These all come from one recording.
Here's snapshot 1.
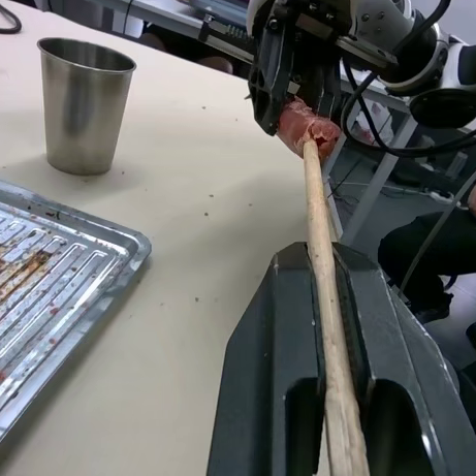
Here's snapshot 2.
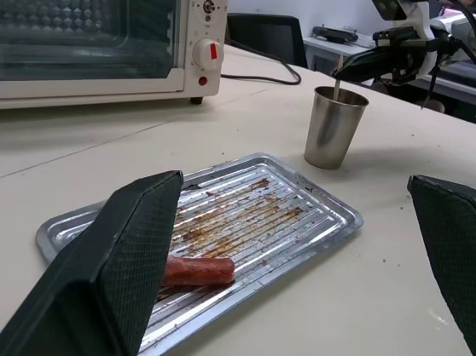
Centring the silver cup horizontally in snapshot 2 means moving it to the left.
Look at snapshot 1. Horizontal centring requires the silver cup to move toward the right.
